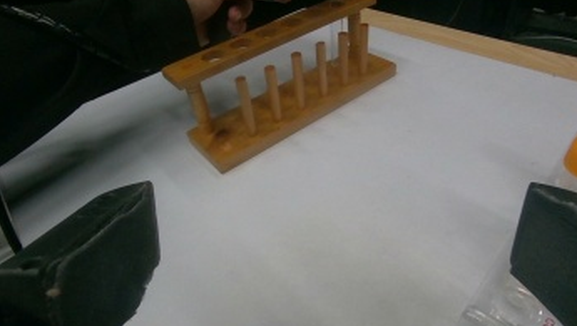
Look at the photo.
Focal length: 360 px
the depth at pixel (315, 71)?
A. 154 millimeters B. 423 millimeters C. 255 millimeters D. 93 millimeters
B.
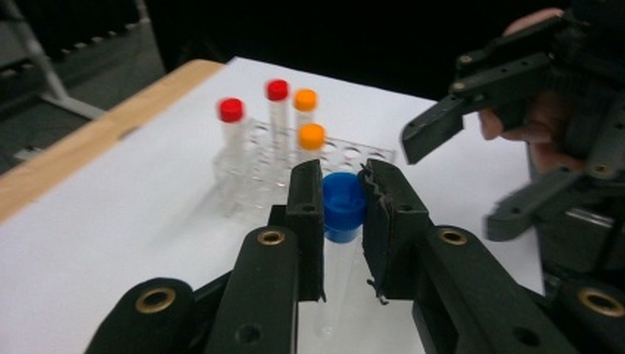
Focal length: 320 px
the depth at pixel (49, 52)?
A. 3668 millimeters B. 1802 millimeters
B.
